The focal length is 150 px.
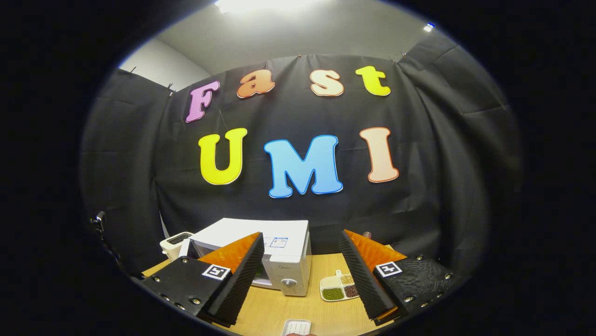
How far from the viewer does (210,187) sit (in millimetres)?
682

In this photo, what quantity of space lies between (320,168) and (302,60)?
0.75 meters

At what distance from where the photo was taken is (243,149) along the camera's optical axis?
0.68 m

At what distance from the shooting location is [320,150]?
2.139 ft

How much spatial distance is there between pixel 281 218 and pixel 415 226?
0.72m

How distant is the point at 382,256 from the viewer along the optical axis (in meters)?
0.08

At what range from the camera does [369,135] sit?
0.63 m

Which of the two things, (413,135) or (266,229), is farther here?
(413,135)

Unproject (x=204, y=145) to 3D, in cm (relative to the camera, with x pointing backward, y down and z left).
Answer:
(-68.7, -15.9, 52.5)

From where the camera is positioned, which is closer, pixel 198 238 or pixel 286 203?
pixel 198 238

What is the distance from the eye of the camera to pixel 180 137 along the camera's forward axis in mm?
694

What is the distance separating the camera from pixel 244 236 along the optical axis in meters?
0.43

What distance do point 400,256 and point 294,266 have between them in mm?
315

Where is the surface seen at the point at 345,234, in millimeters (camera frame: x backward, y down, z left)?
(-135, 74, -48)

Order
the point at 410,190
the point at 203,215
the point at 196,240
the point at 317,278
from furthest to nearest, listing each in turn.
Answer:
the point at 203,215 → the point at 410,190 → the point at 317,278 → the point at 196,240

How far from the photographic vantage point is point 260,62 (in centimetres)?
67.3

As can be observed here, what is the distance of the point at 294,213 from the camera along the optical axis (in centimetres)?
66.0

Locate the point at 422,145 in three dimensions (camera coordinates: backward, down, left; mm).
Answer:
(-570, -152, -650)

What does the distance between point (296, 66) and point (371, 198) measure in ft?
2.96

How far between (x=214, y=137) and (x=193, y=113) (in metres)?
0.31

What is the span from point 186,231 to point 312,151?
90.0 centimetres

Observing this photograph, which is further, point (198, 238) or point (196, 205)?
point (196, 205)

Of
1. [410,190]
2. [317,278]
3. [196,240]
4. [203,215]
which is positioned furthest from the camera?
[203,215]
